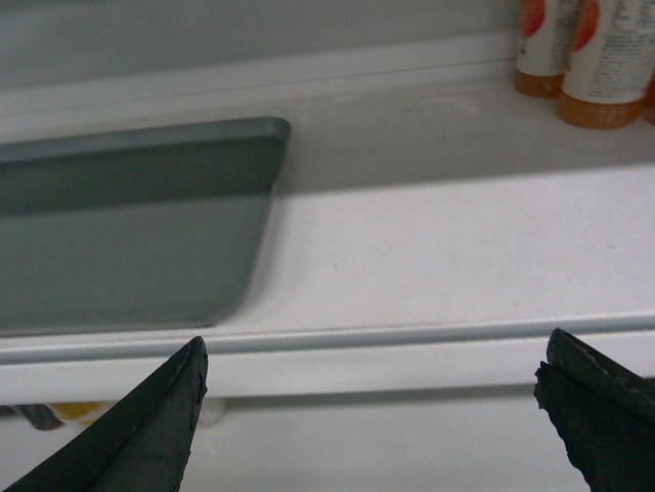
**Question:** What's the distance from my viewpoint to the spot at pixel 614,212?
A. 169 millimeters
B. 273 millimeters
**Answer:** B. 273 millimeters

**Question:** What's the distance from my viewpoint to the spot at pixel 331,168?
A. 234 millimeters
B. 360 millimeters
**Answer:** B. 360 millimeters

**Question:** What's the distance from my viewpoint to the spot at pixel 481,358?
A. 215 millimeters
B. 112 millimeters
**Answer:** A. 215 millimeters

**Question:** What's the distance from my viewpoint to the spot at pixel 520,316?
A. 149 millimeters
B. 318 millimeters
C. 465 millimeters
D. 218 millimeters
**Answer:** D. 218 millimeters

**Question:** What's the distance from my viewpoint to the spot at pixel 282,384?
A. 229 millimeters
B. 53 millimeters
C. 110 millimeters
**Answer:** A. 229 millimeters

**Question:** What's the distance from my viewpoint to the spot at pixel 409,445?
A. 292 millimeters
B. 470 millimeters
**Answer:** B. 470 millimeters

